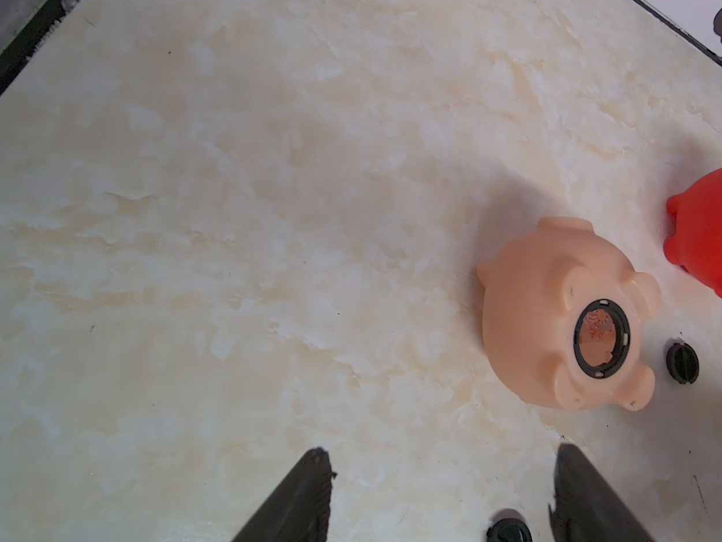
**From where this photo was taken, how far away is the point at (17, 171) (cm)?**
26.8 cm

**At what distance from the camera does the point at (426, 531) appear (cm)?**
26.6 cm

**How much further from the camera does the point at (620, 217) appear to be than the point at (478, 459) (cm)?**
5.7 cm

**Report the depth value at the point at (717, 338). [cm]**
33.2 cm

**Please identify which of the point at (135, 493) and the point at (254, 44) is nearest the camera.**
the point at (135, 493)

